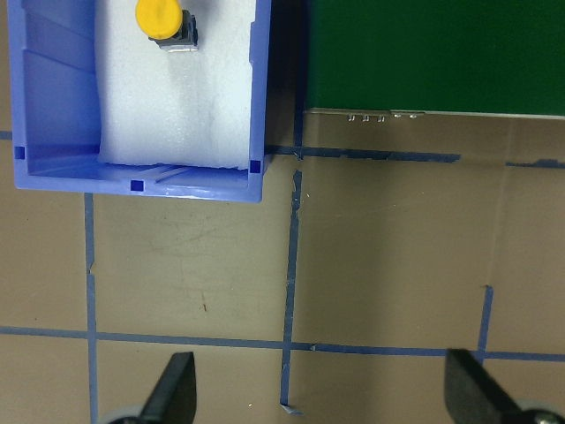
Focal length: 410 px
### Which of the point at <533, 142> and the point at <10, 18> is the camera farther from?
the point at <533, 142>

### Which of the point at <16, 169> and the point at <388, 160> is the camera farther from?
the point at <388, 160>

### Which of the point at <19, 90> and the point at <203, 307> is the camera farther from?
the point at <203, 307>

